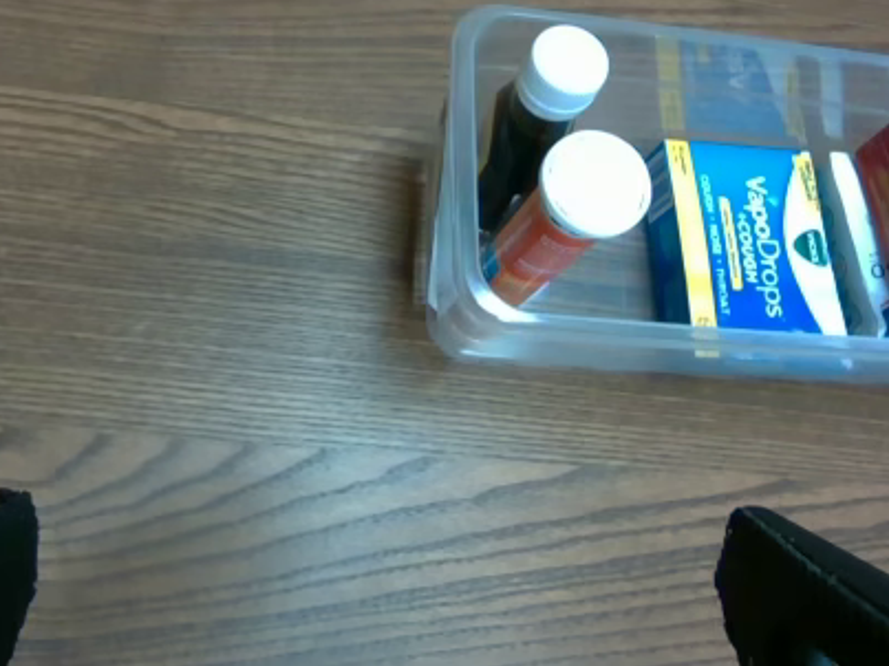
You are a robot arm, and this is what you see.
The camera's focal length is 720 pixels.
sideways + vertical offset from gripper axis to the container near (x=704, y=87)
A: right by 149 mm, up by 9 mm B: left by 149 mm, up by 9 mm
A
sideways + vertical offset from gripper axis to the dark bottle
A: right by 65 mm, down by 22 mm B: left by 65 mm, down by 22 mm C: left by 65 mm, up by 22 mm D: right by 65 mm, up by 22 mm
D
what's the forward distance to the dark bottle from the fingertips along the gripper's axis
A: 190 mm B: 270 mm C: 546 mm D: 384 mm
A
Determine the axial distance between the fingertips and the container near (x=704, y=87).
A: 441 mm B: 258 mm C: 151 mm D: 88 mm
B
